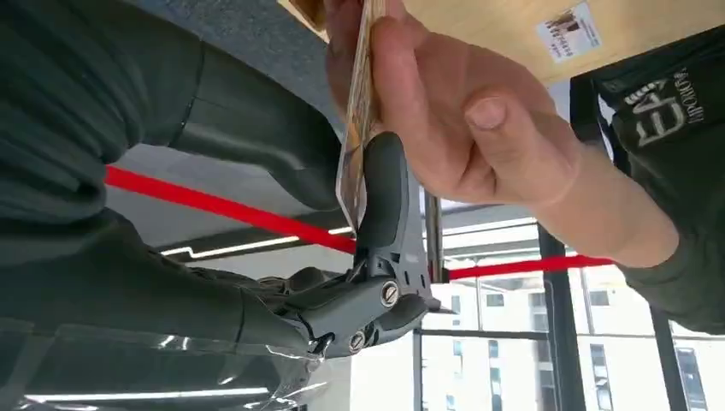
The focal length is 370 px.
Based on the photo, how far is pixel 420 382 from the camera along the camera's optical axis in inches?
142.69

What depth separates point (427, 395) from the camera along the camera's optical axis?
3.586 meters

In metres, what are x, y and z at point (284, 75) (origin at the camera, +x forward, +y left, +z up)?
(1.671, 0.357, 0.600)

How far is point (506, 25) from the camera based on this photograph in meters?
0.411

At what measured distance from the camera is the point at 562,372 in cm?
271.6

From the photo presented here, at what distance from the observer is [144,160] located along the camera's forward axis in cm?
265.3

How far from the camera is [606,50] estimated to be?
17.44 inches

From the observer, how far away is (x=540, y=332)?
321.6cm

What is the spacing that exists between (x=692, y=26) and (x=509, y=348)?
338.4 cm

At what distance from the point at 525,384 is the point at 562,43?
341.8 cm

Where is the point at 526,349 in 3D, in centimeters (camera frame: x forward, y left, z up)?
(323.4, -143.5, -124.4)

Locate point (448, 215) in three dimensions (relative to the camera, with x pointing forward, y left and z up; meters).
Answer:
(3.535, -0.814, -0.067)

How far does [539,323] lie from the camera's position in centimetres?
324.5

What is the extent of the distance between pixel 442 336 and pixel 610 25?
11.926 ft

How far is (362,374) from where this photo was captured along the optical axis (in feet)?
9.805
